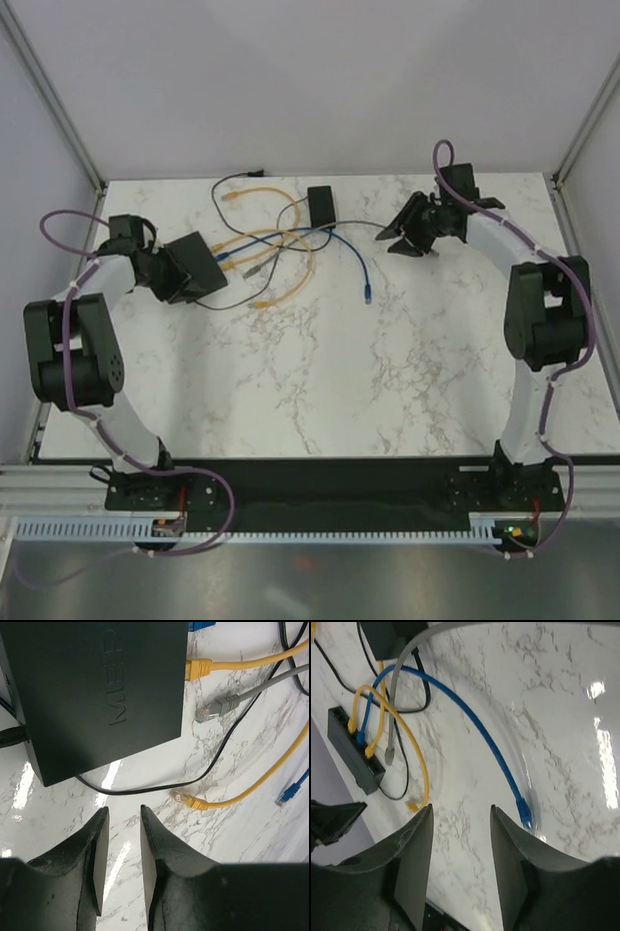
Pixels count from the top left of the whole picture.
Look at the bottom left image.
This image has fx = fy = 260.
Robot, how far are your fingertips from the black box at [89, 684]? Around 2.8 inches, I'd say.
